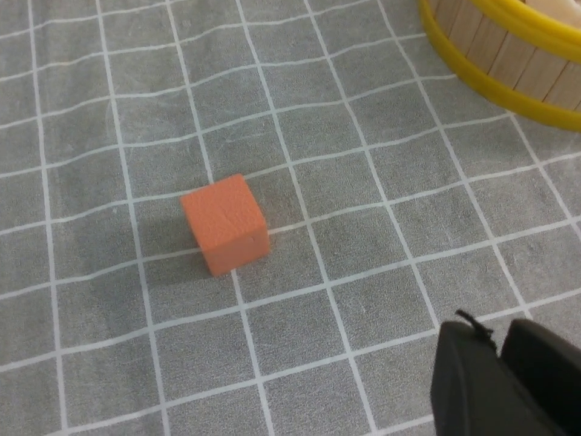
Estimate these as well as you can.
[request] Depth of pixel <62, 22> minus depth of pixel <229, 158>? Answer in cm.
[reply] Around 5.3 cm.
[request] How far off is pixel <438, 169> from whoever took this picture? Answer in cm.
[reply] Around 32.7 cm.
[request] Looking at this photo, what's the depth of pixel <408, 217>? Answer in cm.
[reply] Around 31.5 cm.
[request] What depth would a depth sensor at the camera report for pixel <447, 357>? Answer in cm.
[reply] Around 10.6 cm.
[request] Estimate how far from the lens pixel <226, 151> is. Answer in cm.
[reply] Around 33.3 cm.
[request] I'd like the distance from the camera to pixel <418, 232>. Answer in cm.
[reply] Around 30.9 cm.
